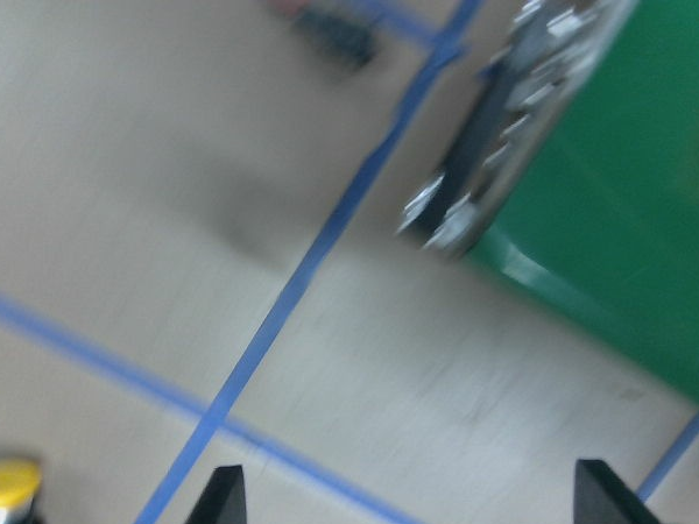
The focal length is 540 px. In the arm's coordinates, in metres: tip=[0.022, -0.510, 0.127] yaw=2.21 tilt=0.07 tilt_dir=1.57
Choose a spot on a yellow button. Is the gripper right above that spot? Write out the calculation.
Yellow button: pixel (14, 480)
Going straight down, the gripper lands at: (373, 347)
Gap right in the picture ≈ -0.195 m
Gap up in the picture ≈ -0.064 m
Picture right, in the arm's axes = (cos(yaw), sin(yaw)) = (cos(2.21), sin(2.21)) = (-0.597, 0.803)
Picture up, in the arm's axes = (-sin(yaw), cos(yaw)) = (-0.803, -0.597)
Move = gap right * picture right + gap up * picture up = -0.195 * (-0.597, 0.803) + (-0.064) * (-0.803, -0.597) = (0.168, -0.118) m
New position = tip + move = (0.022, -0.510) + (0.168, -0.118) = (0.190, -0.628) m
Length of the move = sqrt(0.168^2 + (-0.118)^2) = 0.205 m
Lined up (within 0.02 m)? 0.205 >= 0.02, so no
